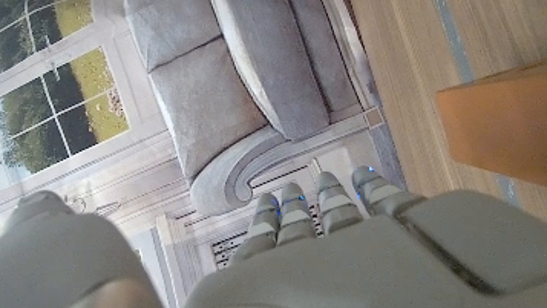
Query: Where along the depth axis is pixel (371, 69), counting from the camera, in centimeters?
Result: approx. 54.0 centimeters
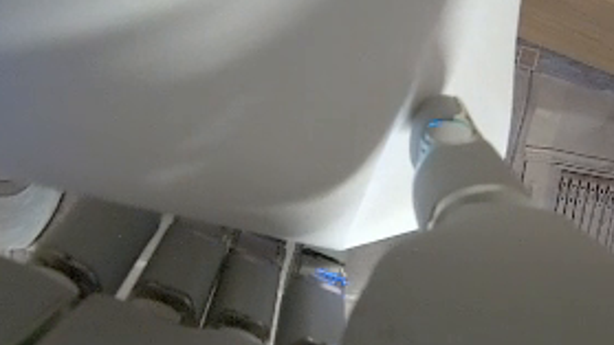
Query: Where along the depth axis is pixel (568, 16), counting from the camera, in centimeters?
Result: approx. 53.6 centimeters
